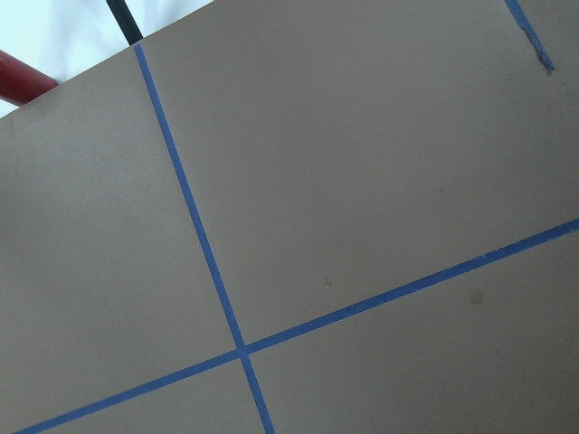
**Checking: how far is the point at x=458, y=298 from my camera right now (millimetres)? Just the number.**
414

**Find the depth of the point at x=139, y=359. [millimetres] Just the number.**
485

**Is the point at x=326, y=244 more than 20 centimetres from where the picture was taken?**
yes

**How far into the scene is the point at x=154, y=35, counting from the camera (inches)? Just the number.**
20.7

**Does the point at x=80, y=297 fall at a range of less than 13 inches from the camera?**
no

